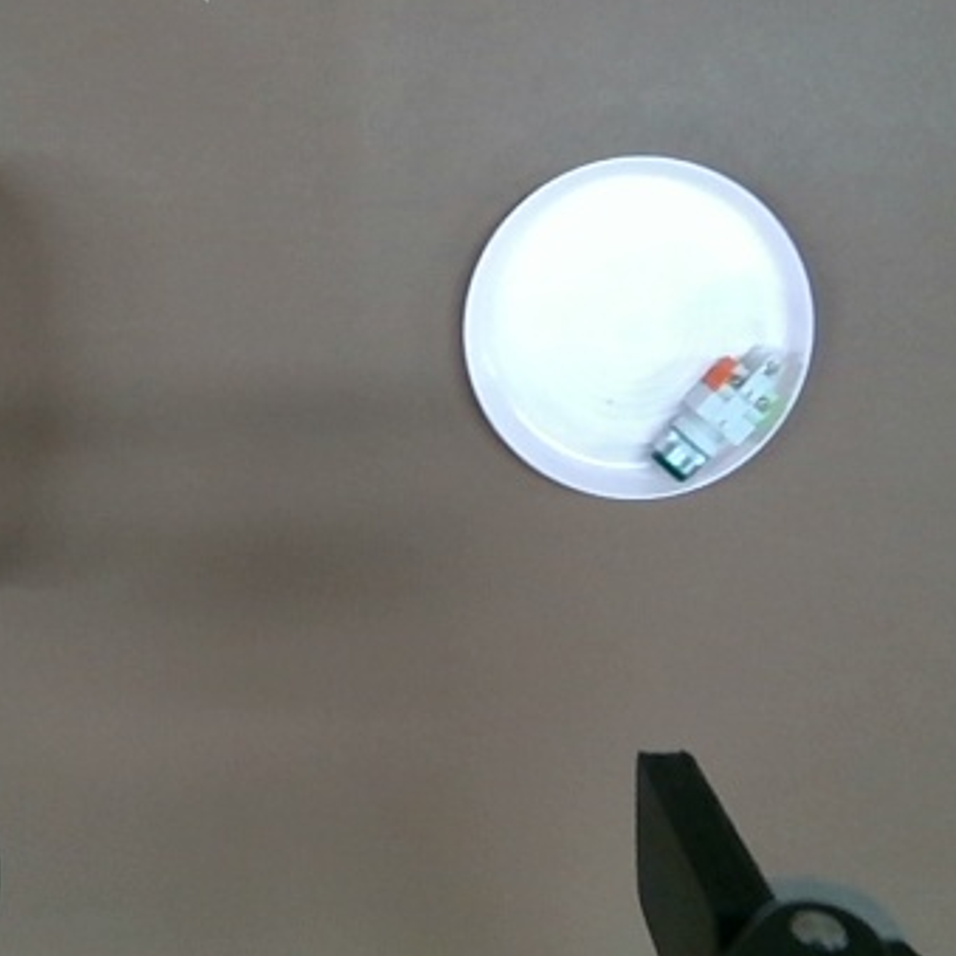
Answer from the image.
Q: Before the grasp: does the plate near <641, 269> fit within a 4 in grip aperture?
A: Nope.
